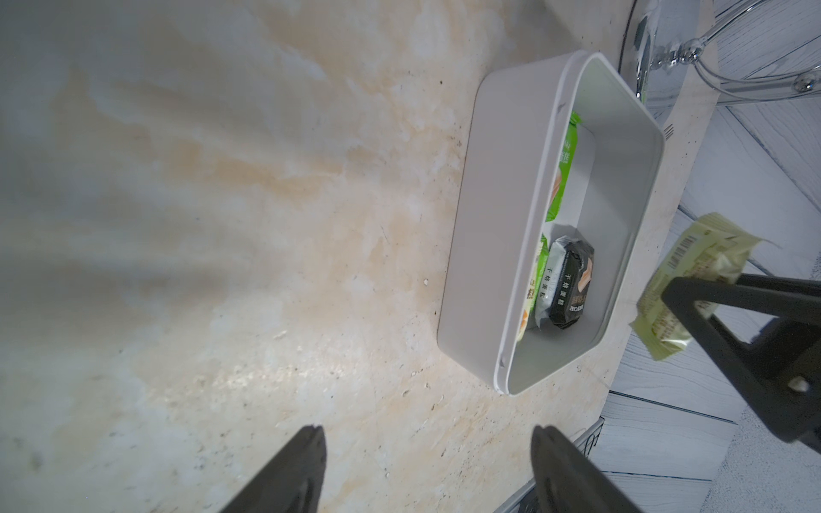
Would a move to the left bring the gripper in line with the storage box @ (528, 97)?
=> nope
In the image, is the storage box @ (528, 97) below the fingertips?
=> nope
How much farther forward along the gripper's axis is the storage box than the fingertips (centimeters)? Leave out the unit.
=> 10
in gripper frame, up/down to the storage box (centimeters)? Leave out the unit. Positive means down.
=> -9
